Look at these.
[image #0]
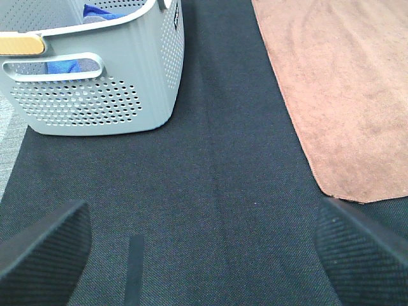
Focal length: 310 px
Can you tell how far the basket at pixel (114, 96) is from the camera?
roughly 41.4 cm
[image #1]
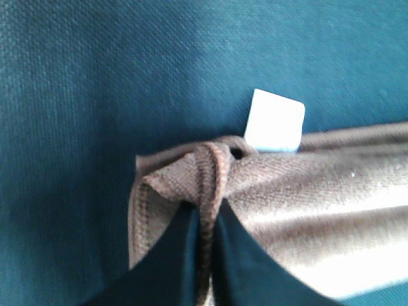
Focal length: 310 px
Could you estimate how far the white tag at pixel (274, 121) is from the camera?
roughly 15.4 cm
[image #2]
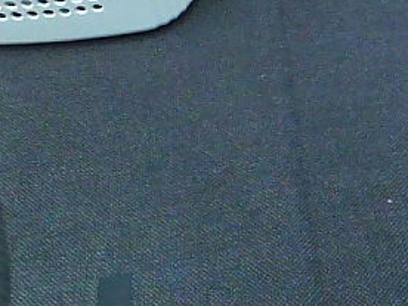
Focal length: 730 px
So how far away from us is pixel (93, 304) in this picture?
roughly 38.7 cm
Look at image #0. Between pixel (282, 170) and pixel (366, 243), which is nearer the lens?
pixel (366, 243)
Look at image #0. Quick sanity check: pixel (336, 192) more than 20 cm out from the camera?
yes
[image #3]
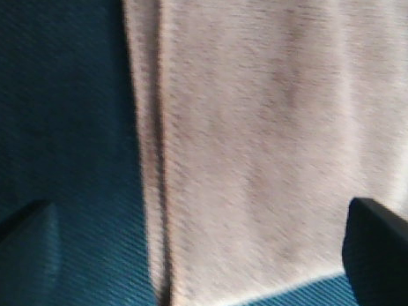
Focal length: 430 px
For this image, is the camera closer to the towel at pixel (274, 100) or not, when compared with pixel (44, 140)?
no
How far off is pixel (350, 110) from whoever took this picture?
roughly 16.9 cm
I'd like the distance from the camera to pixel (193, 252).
roughly 15.7 cm
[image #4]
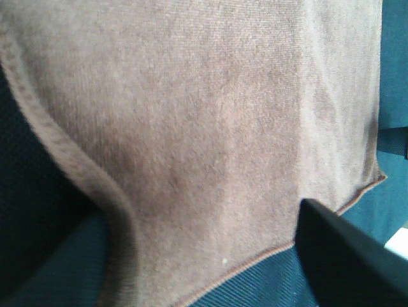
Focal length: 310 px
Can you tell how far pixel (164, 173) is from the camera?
roughly 12.5 cm
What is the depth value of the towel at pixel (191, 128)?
roughly 13.2 cm
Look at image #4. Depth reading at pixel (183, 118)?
roughly 12.8 cm
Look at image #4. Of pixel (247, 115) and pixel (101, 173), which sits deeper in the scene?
pixel (247, 115)
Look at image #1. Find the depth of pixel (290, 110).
roughly 15.6 cm
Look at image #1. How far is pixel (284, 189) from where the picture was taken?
roughly 14.4 cm
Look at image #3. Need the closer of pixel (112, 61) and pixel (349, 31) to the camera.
pixel (112, 61)
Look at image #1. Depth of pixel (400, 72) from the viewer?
roughly 17.4 cm
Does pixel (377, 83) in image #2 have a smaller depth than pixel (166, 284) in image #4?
no
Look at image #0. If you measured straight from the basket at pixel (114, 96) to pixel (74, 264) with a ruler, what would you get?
roughly 33.1 cm
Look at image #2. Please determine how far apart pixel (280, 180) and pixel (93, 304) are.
roughly 11.5 cm
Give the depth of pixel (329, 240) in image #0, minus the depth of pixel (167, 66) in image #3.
-2.6 cm
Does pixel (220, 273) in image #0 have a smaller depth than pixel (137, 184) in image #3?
no
